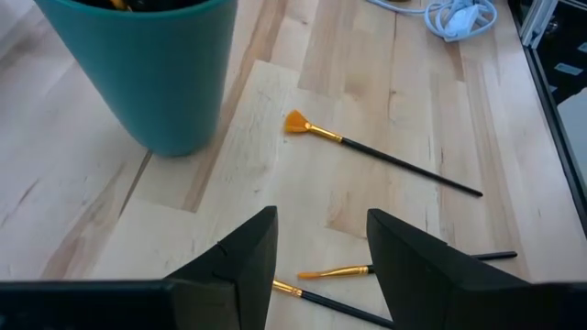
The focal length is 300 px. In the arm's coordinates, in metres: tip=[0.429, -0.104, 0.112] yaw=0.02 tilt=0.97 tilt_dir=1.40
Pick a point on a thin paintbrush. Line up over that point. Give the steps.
Thin paintbrush: pixel (282, 287)
Spot straight below the gripper: (273, 280)
Error right in the picture ≈ 0.005 m
Error up in the picture ≈ -0.004 m
Picture right, in the arm's axes = (cos(yaw), sin(yaw)) = (cos(0.02), sin(0.02)) = (1.000, 0.020)
Picture up, in the arm's axes = (-sin(yaw), cos(yaw)) = (-0.020, 1.000)
Move = error right * picture right + error up * picture up = 0.005 * (1.000, 0.020) + (-0.004) * (-0.020, 1.000) = (0.005, -0.004) m
Target = tip + move = (0.429, -0.104) + (0.005, -0.004) = (0.434, -0.108) m
Distance to move = sqrt(0.005^2 + (-0.004)^2) = 0.006 m
Already lined up (within 0.02 m)? 0.006 < 0.02, so yes
